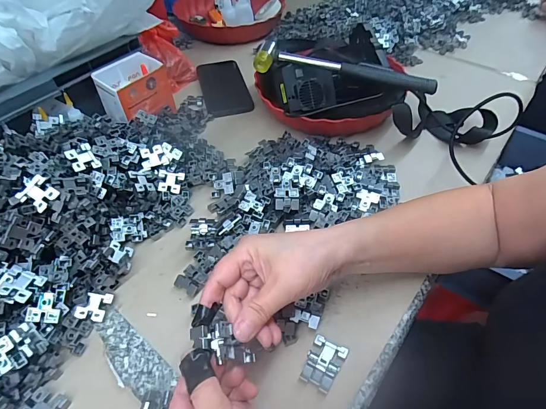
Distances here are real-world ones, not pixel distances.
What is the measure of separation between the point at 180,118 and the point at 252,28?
12.56 inches

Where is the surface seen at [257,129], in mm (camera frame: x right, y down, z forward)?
(-26, -125, 571)

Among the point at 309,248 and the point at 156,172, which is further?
the point at 156,172

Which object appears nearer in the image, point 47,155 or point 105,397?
point 105,397

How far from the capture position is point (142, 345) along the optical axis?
0.335 m

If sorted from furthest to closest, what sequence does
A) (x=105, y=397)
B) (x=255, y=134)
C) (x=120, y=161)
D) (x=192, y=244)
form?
(x=255, y=134) → (x=120, y=161) → (x=192, y=244) → (x=105, y=397)

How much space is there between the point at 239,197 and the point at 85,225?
0.563 ft

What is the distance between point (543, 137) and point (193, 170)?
78.5 cm

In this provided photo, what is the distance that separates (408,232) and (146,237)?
0.292 meters

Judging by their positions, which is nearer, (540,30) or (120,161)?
(120,161)

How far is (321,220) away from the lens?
1.316 ft

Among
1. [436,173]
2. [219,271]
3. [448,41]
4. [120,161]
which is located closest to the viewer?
[219,271]

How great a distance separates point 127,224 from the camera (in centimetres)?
40.6

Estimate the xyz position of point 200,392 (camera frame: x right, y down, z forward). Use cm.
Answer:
(-4.7, 12.2, 22.3)

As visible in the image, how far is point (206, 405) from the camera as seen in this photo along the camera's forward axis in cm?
21.5

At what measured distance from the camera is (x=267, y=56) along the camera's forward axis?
48.2 cm

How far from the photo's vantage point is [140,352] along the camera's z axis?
0.330 m

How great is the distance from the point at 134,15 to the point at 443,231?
49.5cm

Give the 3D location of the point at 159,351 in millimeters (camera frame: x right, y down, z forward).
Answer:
(-109, 142, 331)

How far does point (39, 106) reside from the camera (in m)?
0.445

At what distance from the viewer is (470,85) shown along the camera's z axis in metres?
0.660

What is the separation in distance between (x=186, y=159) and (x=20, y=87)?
21.4 centimetres

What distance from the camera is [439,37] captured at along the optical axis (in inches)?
29.50
